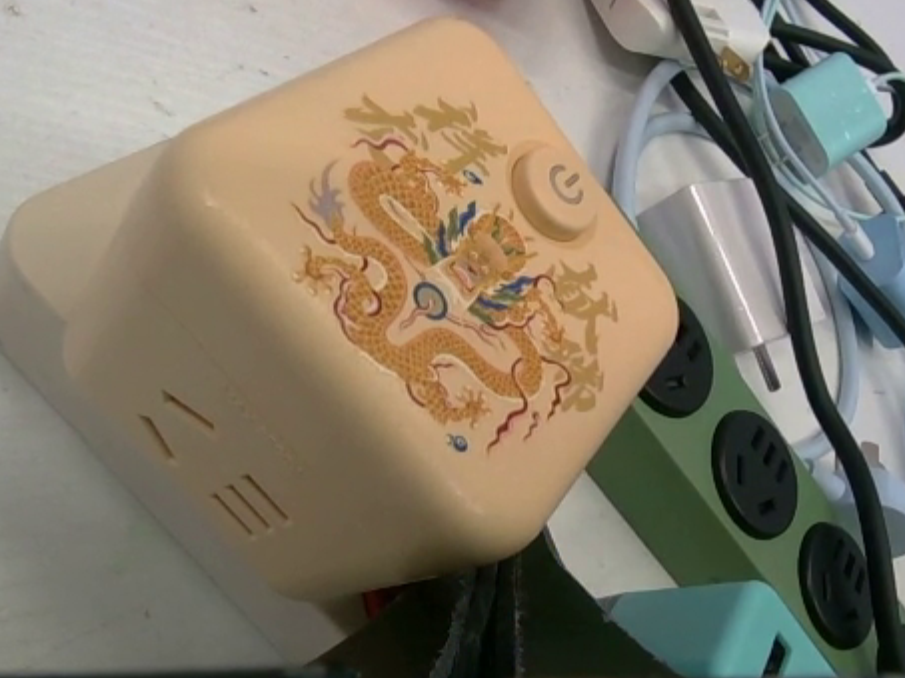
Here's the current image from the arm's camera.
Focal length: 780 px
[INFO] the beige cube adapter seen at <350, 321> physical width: 5.9 cm.
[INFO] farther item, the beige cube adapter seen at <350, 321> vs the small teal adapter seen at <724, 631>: The small teal adapter.
